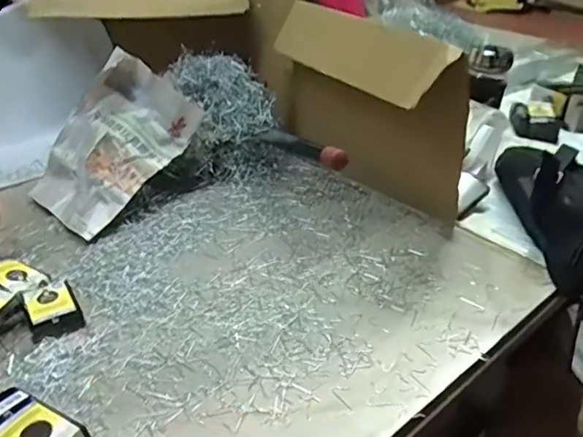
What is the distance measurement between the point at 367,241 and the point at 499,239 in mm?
186

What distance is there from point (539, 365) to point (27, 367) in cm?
63.8

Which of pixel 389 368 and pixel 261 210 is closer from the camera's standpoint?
pixel 389 368

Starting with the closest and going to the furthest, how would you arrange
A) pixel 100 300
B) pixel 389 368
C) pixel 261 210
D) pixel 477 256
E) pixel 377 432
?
pixel 377 432 → pixel 389 368 → pixel 100 300 → pixel 477 256 → pixel 261 210

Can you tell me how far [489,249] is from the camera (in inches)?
28.86

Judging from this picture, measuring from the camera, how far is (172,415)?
49.9 cm

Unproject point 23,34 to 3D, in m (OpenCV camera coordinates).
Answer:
(-0.451, -0.309, 0.906)

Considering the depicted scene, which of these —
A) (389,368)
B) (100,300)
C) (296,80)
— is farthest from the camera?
(296,80)

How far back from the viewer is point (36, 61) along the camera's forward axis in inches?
36.46

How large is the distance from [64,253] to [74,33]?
1.442ft

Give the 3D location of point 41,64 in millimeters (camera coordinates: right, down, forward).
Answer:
(-432, -266, 930)

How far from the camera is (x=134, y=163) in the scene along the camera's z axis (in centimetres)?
79.4

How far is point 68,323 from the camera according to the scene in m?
0.589

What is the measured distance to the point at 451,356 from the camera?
0.564 metres

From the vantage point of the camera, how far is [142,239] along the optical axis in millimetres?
750

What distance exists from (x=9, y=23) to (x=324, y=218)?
615 mm

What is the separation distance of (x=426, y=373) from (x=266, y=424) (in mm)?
169

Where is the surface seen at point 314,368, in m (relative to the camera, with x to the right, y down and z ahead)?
(0.023, 0.153, 0.549)

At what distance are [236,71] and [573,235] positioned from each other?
56.1cm

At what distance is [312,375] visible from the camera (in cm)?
54.0

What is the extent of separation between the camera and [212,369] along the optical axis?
0.546m

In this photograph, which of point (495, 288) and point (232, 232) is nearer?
point (495, 288)

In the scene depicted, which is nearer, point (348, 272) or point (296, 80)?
point (348, 272)
